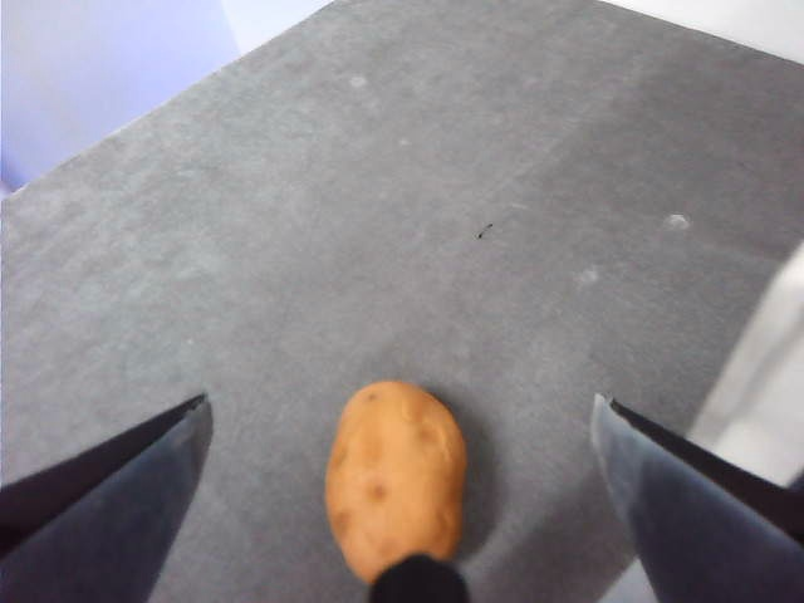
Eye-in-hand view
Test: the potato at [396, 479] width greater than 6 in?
No.
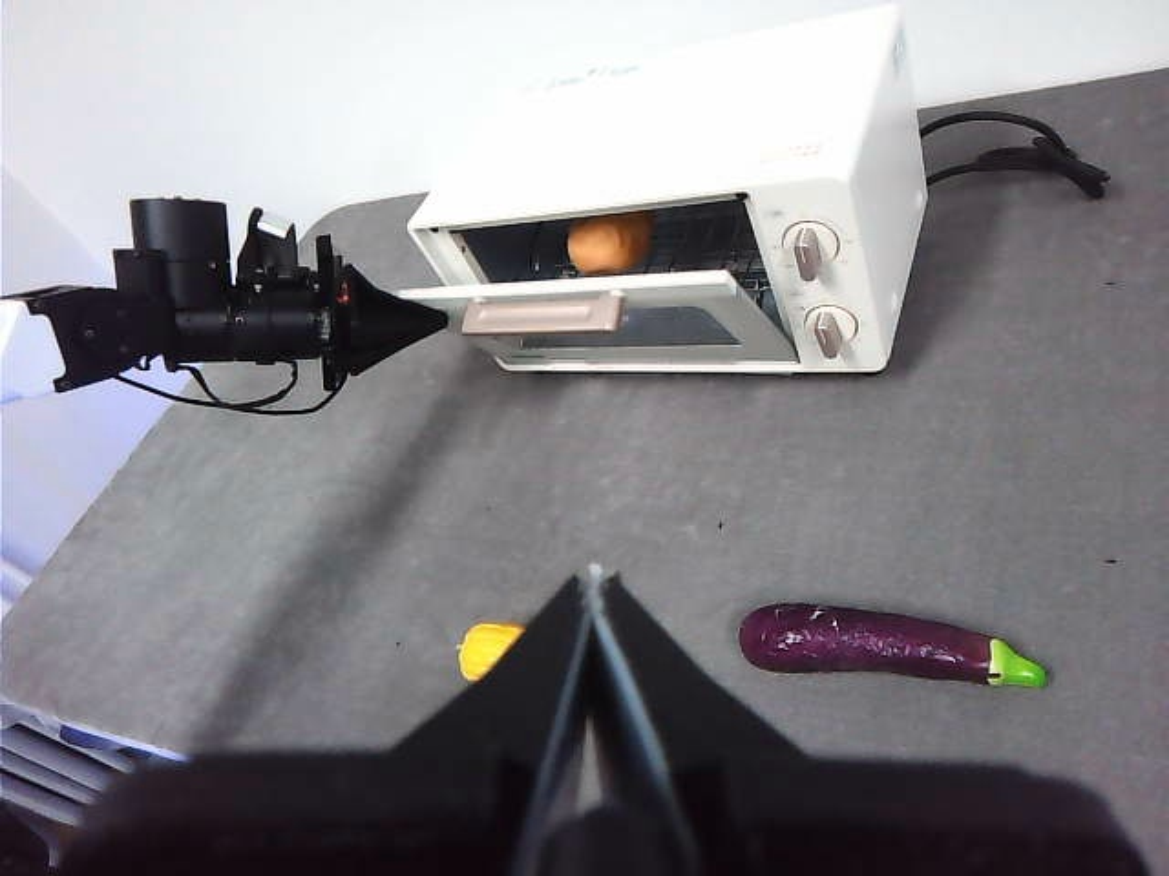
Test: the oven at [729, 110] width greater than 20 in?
No.
